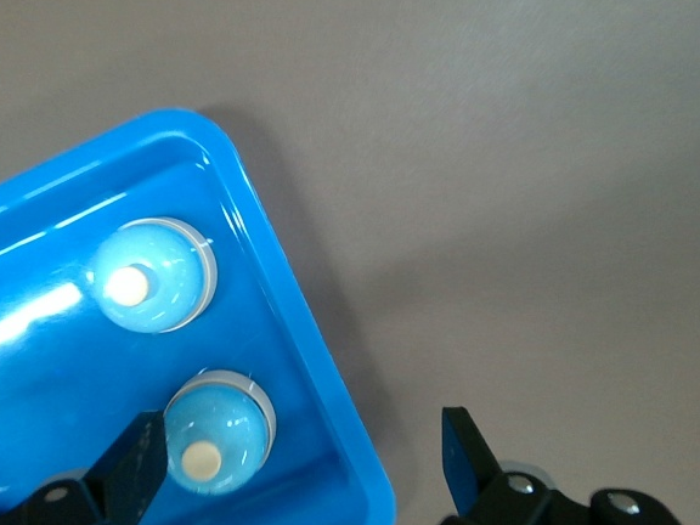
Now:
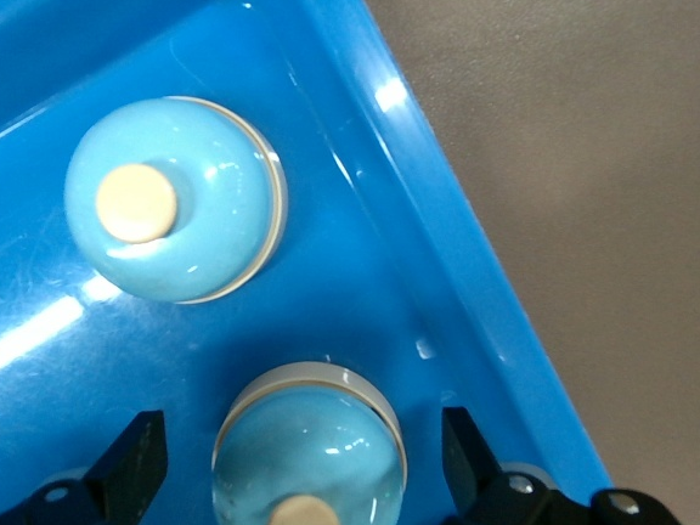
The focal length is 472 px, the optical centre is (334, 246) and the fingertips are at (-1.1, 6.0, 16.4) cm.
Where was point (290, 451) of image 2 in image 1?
[202, 418]
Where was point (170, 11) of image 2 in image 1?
[153, 168]
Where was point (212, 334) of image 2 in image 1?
[169, 351]
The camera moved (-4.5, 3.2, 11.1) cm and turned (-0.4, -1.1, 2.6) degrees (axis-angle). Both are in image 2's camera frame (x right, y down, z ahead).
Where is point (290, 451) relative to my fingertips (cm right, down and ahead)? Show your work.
In image 1: (202, 418)
Lens distortion: small
Corrected for the turn = (202, 418) rotated by (0.4, 1.1, -2.6) degrees = (220, 419)
Parallax in x = 220 - 290 = -70 px
Pixels from centre = 220 - 334 = -114 px
Depth = (focal length × move right - pixels from centre × move ahead) / parallax = (472 × (-4.5) - (-114) × 11.1) / (-70) = (-2124 - (-1265.4)) / (-70) = -858.6 / (-70) = 12.3 cm
Right of the camera = (x - centre x) × depth / focal length = (290 - 334) × 12.3 / 472 = -1.1 cm
Down from the camera = (y - centre y) × depth / focal length = (451 - 246) × 12.3 / 472 = 5.3 cm
From the fingertips = (right, down, depth) - fingertips = (-1.1, 5.3, 12.3) - (-1.1, 6.0, 16.4) = (0.0, -0.7, -4.1) cm
Would the fingertips close on that exact spot? maybe
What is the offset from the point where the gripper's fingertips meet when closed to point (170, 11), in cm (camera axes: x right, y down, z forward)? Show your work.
In image 1: (153, 168)
Lens distortion: small
Corrected for the turn = (153, 168) rotated by (0.4, 1.1, -2.6) degrees = (160, 173)
Parallax in y = 173 - 11 = 162 px
Pixels from centre = 173 - 246 = -73 px
Depth = (focal length × move down - pixels from centre × move ahead) / parallax = (472 × 3.2 - (-73) × 11.1) / 162 = (1510.4 - (-810.3)) / 162 = 2320.7 / 162 = 14.3 cm
Right of the camera = (x - centre x) × depth / focal length = (170 - 334) × 14.3 / 472 = -5.0 cm
Down from the camera = (y - centre y) × depth / focal length = (11 - 246) × 14.3 / 472 = -7.1 cm
From the fingertips = (right, down, depth) - fingertips = (-5.0, -7.1, 14.3) - (-1.1, 6.0, 16.4) = (-3.9, -13.1, -2.1) cm
Would the fingertips close on that exact spot? no
